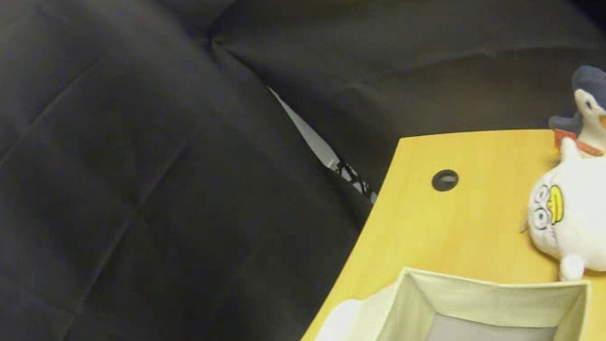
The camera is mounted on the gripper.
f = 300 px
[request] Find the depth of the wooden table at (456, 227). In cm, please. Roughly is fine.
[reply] The depth is 45 cm.
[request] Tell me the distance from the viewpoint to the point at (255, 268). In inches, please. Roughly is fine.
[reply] It's roughly 32 in from the lens.
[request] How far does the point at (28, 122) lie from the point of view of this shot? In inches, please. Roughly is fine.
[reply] 21 in from the camera.
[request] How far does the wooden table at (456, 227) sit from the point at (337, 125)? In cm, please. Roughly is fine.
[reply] Best guess: 55 cm.
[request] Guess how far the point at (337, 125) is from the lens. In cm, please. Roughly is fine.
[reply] Roughly 92 cm from the viewpoint.
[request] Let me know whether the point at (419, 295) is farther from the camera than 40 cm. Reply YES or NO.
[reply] NO
